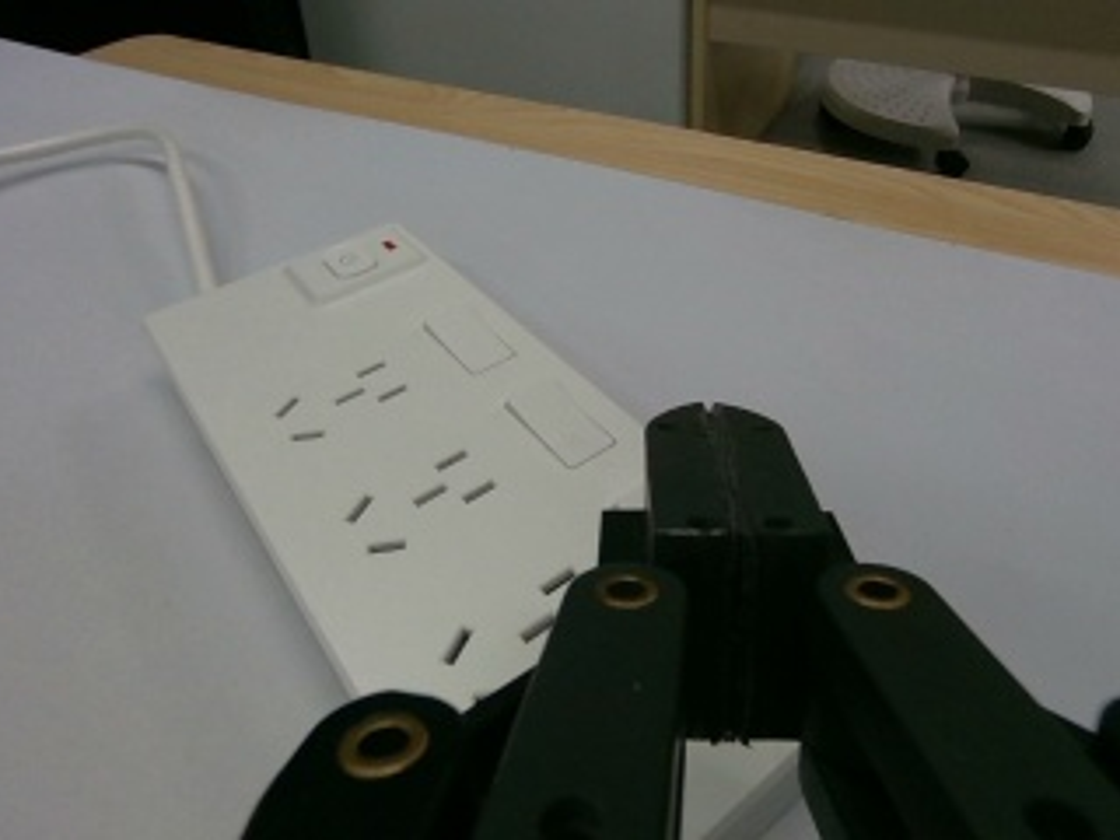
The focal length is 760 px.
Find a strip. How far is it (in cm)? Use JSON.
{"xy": [393, 474], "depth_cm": 17.7}
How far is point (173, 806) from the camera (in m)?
0.147
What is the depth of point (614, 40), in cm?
138.8
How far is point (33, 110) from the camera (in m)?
0.411
